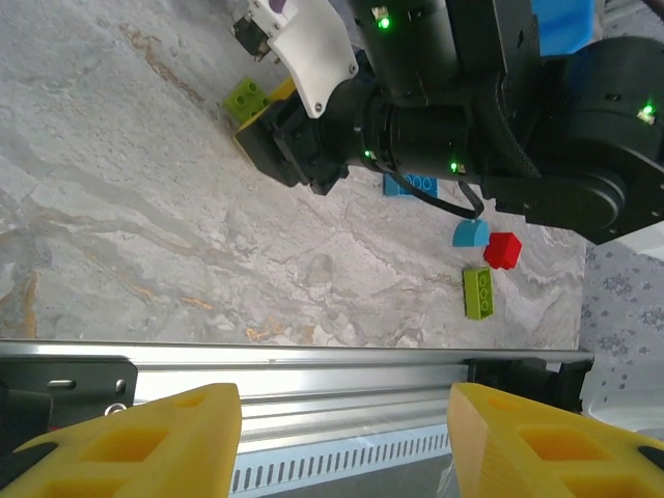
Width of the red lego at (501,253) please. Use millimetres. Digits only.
45
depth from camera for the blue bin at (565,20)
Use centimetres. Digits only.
50.8
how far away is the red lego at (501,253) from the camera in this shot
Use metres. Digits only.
0.535
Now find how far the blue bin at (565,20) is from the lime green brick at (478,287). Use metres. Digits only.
0.355
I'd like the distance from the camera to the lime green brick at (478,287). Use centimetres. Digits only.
51.7
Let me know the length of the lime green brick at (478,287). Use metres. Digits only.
0.063
